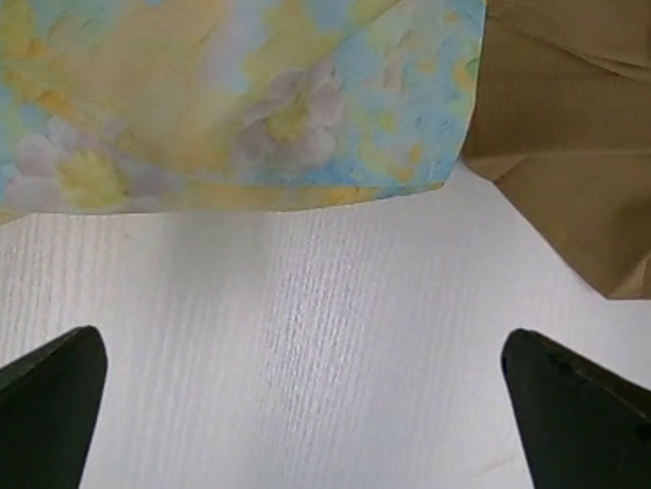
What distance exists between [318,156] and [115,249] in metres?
0.109

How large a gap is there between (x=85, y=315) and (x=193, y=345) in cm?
4.8

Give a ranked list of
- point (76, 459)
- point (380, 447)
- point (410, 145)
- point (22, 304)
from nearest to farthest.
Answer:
point (76, 459) < point (410, 145) < point (22, 304) < point (380, 447)

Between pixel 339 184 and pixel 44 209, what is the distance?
0.324 ft

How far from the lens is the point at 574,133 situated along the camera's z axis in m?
0.285

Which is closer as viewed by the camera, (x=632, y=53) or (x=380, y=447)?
(x=632, y=53)

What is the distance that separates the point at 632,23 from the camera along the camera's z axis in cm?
25.7

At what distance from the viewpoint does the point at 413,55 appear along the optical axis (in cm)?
23.9

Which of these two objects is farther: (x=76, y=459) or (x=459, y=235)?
(x=459, y=235)

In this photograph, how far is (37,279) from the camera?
28.9 centimetres

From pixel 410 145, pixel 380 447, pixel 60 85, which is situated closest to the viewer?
pixel 60 85

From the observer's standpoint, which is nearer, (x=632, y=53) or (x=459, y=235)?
(x=632, y=53)

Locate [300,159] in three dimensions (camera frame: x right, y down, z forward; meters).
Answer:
(-0.008, -0.029, 0.234)

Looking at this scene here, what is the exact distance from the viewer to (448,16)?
24.0 centimetres

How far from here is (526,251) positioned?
0.332 meters

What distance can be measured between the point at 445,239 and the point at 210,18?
0.535ft

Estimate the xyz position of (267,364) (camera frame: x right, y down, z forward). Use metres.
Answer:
(-0.027, 0.055, 0.313)

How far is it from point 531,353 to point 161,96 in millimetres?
133

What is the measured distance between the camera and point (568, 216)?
32.5 centimetres

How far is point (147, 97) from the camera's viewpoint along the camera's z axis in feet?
0.682

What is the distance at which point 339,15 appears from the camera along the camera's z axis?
0.661 ft

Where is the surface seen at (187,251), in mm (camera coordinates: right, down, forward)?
(-60, 3, 300)

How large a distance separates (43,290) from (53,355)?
0.182m
